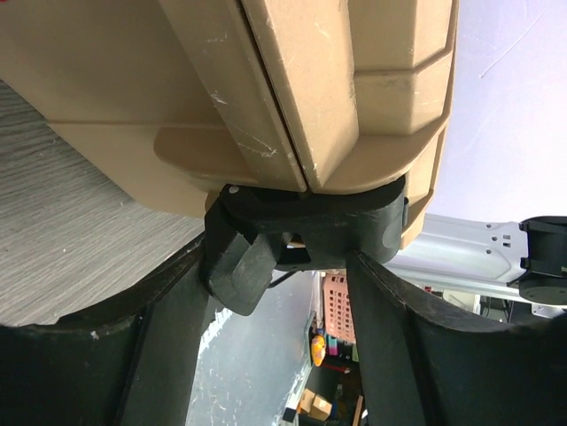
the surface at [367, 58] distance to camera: 10.8 cm
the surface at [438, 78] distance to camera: 11.7 cm
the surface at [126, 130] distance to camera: 17.1 cm
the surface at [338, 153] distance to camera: 12.4 cm
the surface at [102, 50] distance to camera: 12.7 cm
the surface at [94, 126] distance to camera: 18.0 cm
